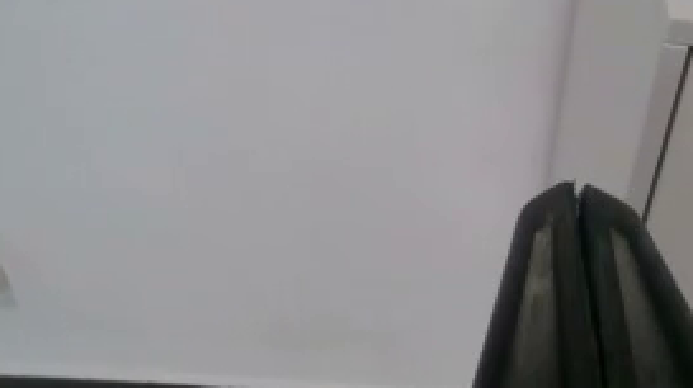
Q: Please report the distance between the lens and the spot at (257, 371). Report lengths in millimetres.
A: 802 mm
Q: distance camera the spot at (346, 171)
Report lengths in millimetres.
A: 606 mm
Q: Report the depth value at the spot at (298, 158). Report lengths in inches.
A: 23.8 in
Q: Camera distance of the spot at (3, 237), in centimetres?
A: 70.6 cm
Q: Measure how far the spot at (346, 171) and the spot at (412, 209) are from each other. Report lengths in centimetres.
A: 5.8 cm
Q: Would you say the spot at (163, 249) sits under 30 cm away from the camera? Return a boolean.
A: false
